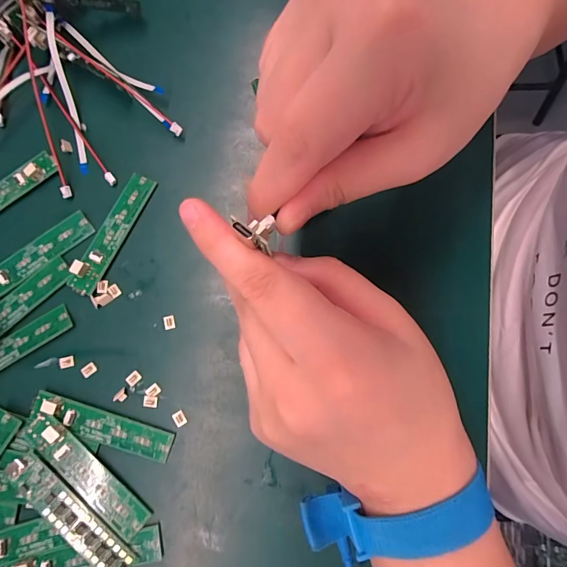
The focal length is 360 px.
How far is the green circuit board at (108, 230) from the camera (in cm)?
22.9
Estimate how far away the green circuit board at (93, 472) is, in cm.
20.1
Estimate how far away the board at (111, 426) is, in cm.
20.7
